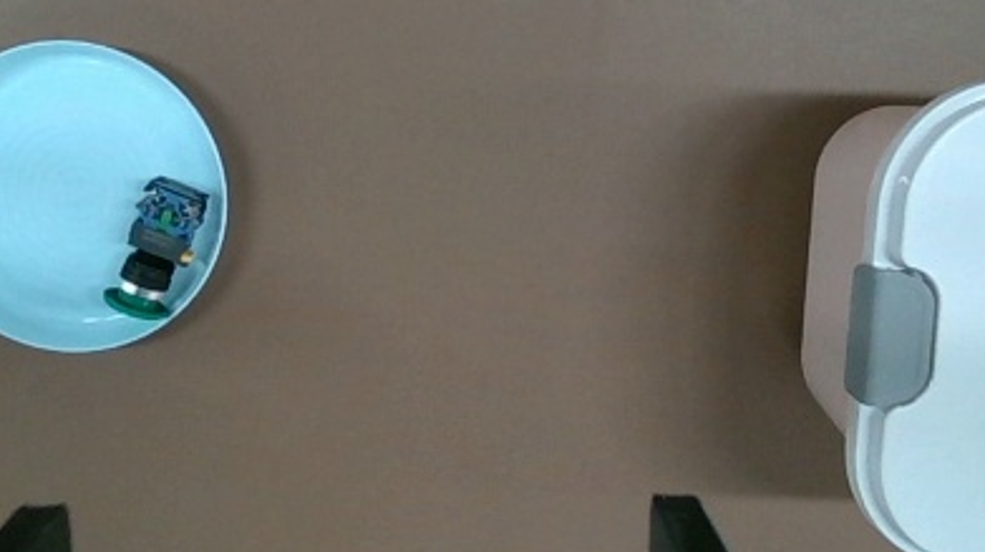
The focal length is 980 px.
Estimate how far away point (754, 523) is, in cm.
61.6
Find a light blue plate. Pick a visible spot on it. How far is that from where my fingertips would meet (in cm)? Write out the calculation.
Where the fingertips would meet: at (368, 516), depth ≈ 16.4 cm
Light blue plate: at (36, 155), depth ≈ 57.7 cm
Ahead = object depth − fingertip depth = 57.7 − 16.4 = 41.3 cm
Right of the fingertips ≈ -22.3 cm
Down from the fingertips ≈ -5.7 cm
Straight-line distance = √(ahead² + right² + down²) = √(41.3² + (-22.3)² + (-5.7)²) = 47.3 cm
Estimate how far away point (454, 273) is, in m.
0.59
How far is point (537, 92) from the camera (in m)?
0.58
